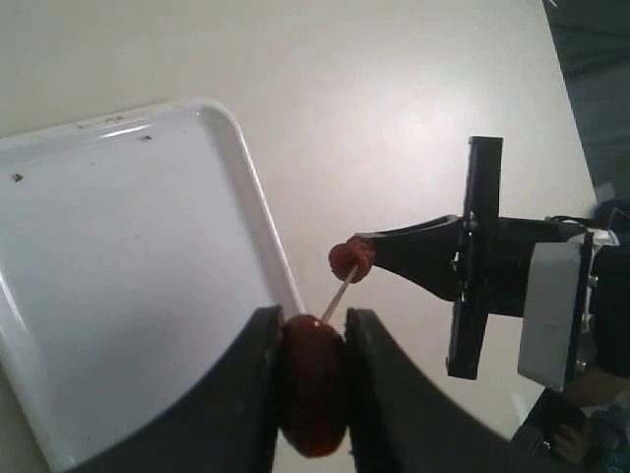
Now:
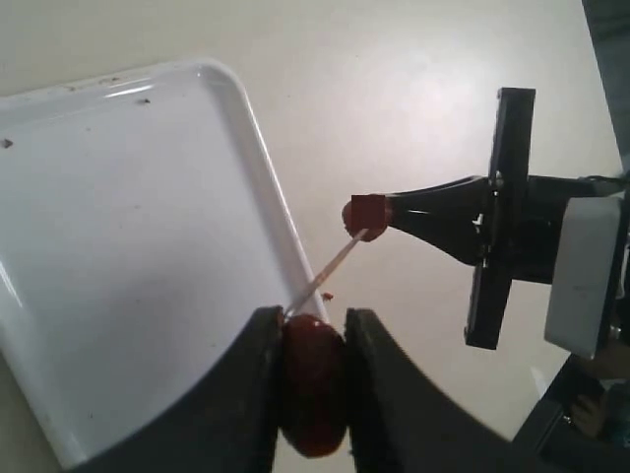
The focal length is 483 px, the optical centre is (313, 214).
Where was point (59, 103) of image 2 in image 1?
[68, 140]
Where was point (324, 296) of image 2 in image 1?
hidden
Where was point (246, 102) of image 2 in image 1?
[241, 139]
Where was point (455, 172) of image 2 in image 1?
[436, 207]
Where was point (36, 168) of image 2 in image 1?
[45, 201]
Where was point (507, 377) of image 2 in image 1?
[488, 404]
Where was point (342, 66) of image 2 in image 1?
[330, 106]
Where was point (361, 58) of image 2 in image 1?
[348, 98]
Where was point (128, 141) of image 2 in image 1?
[130, 175]
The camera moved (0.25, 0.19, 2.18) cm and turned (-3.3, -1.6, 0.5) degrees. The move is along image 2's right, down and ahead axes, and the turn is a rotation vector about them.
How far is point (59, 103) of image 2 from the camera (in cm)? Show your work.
Match in image 1: (68, 140)
Lens distortion: small
Without the rotation = (68, 140) rotated by (3.3, 1.6, -0.5) degrees = (82, 115)
Shift in x = 82 − 59 = 23 px
Pixels from centre = 82 − 313 = -231 px
Depth = (focal length × move right − pixels from centre × move ahead) ÷ shift = (483 × 0.25 − (-231) × 2.18) ÷ 23 = (120.75 − (-503.58)) ÷ 23 = 624.33 ÷ 23 = 27.1 cm
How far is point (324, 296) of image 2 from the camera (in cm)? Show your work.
Match in image 1: hidden, so can't triangulate
Estimated depth ≈ 39.4 cm
